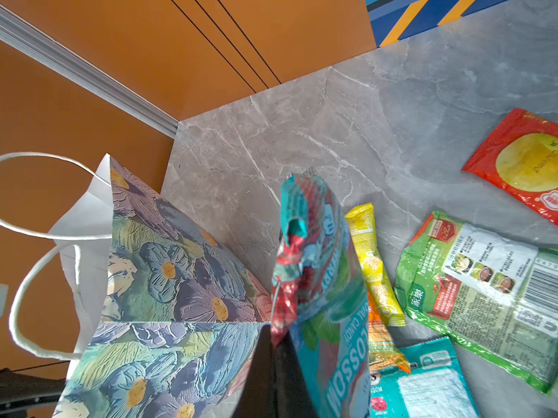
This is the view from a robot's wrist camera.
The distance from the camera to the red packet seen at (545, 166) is 10 inches.
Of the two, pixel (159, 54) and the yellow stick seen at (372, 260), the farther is pixel (159, 54).
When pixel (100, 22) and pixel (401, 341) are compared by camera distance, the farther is pixel (100, 22).
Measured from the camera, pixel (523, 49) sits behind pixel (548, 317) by 3 inches.
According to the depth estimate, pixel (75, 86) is 22 inches from the camera.
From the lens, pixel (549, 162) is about 10 inches away.
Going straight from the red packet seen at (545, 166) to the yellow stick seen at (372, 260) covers 8 inches.
